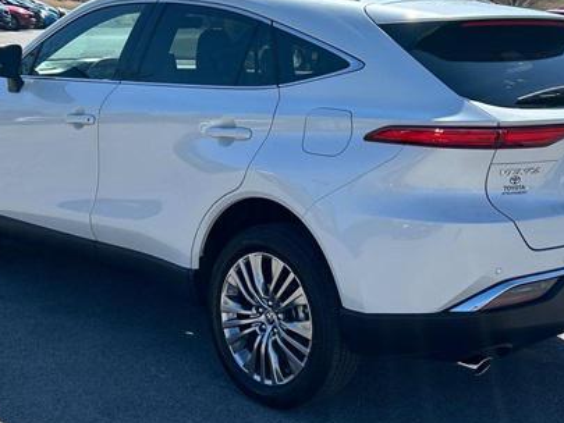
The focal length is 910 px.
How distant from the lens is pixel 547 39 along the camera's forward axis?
12.9 ft

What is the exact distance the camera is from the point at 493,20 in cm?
370

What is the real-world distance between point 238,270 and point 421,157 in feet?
3.52

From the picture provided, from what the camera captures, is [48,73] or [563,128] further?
[48,73]

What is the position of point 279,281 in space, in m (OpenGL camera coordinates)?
(-0.01, -0.30, -3.84)

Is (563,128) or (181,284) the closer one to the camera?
(563,128)

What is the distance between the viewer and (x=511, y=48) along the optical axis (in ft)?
12.3

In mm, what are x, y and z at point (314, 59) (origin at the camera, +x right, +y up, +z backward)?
(134, 640, -3784)

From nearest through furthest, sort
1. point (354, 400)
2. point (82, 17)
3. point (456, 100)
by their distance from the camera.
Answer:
1. point (456, 100)
2. point (354, 400)
3. point (82, 17)

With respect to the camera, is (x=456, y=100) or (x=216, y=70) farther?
(x=216, y=70)

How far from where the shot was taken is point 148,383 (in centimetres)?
415

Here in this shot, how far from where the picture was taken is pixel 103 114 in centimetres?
453

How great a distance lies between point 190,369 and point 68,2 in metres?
61.9

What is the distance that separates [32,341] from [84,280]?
104 cm

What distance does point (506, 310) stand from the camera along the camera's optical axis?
334cm

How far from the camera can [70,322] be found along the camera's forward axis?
4.90m

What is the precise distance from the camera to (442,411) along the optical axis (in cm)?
397

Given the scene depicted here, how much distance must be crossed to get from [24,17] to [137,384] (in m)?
37.1

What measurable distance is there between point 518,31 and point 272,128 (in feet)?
3.72

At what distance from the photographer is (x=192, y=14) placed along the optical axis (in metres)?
4.42

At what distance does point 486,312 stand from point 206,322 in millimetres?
2011

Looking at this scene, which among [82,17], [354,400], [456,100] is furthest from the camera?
[82,17]

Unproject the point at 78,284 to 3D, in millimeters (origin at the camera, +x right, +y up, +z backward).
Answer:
(-1223, -439, -5536)
